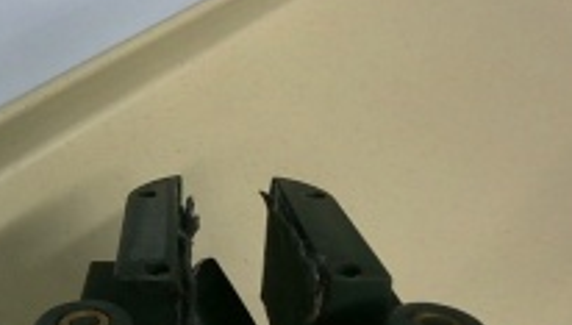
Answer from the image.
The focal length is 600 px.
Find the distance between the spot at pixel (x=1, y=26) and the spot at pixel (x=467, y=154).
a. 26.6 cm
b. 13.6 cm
b
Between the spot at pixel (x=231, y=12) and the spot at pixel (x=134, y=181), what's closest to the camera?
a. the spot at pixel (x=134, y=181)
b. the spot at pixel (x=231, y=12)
a
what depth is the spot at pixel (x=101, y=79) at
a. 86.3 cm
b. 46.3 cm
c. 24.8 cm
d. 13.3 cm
d
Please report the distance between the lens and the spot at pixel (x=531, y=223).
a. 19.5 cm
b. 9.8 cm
a
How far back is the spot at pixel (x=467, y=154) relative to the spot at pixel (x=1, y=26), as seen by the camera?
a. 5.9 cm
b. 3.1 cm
a
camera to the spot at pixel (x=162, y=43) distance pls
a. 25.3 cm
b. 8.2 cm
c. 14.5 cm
c
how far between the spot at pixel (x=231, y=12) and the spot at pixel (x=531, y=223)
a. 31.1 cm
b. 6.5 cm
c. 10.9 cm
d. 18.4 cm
c
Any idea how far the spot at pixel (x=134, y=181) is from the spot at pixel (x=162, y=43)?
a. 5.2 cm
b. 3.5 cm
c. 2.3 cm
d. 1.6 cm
b
